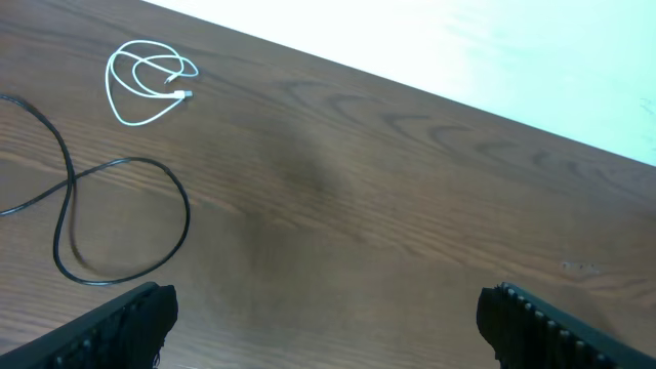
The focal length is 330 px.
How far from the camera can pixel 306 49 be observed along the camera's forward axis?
637 millimetres

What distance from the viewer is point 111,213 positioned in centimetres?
41.9

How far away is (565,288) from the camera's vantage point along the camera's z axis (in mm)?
561

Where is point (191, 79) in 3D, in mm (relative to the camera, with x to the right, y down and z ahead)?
(-229, -173, 543)

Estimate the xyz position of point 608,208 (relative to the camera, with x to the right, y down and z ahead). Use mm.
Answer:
(574, 49, 681)

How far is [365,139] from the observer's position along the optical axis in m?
0.585

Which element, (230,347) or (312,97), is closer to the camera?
(230,347)

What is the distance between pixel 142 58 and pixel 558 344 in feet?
2.059

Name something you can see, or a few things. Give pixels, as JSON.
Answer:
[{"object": "thin black cable", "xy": [122, 221]}]

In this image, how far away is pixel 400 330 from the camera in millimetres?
453

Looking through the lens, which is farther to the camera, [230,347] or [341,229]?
[341,229]

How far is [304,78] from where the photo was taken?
61.0 cm

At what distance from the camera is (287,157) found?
527 millimetres

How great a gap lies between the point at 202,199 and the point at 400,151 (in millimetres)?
340

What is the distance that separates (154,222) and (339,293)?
0.857ft

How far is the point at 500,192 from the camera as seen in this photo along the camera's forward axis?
0.618 meters

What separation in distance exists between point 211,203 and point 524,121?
0.661 meters

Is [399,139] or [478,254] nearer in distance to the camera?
[478,254]
